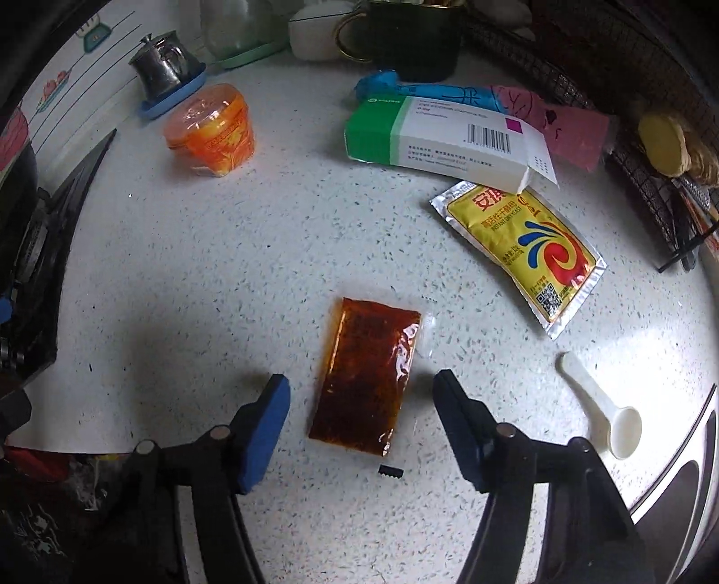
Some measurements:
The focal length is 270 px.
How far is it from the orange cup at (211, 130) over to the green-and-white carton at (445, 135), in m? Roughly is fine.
Just about 0.14 m.
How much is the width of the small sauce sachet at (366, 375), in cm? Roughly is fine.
About 4 cm, judging by the image.
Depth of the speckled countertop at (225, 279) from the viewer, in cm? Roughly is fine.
Around 14 cm.
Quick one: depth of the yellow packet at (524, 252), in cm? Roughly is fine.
The yellow packet at (524, 252) sits about 12 cm away.
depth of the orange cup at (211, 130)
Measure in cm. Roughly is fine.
13 cm or so.
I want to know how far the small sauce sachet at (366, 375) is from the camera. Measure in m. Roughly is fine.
The camera is 0.11 m from the small sauce sachet at (366, 375).
